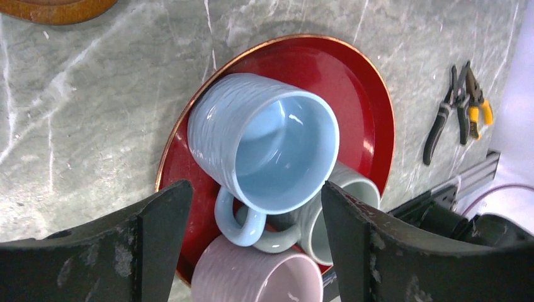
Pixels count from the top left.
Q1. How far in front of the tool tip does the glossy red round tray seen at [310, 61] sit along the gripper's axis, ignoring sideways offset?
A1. 17 cm

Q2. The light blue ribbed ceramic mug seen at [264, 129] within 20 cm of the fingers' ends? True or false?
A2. true

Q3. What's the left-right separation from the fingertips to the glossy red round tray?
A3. right: 5 cm

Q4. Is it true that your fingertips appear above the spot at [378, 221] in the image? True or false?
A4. true

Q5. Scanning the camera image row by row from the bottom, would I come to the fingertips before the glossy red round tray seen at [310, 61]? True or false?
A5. true

